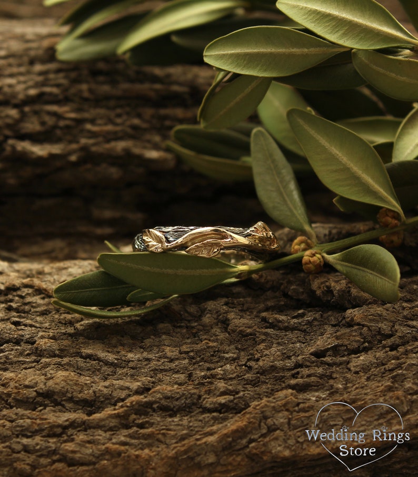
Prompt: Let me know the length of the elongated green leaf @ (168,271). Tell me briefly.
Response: 2.0 centimeters, roughly.

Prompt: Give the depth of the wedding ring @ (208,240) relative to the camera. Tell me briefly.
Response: Looks like 11.7 centimeters.

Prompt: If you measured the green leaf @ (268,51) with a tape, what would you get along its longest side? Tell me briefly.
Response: About 2.0 centimeters, I think.

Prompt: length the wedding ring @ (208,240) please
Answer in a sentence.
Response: That's around 2.2 centimeters.

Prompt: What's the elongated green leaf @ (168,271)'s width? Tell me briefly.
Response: The elongated green leaf @ (168,271): about 0.6 centimeters.

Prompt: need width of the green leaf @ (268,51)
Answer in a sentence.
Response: I'd say 0.7 centimeters.

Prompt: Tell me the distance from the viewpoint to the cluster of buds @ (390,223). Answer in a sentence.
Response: The camera is 11.3 centimeters from the cluster of buds @ (390,223).

